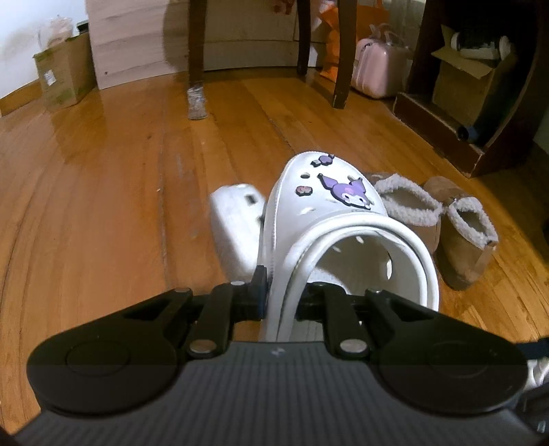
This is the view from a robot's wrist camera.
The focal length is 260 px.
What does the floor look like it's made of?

Wood, or wood-look boards

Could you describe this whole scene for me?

A black gripper is reaching over a shiny brown floor toward white slip-on footwear, one piece of which has purple cartoon decorations. Next to it is a pair of brown shoes with fluffy lining. Dark furniture legs, cardboard boxes and a pink bag or case are visible in the background.

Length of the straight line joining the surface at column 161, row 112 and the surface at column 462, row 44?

About 88.5 centimeters.

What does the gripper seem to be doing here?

It seems to be picking up or moving a white shoe.

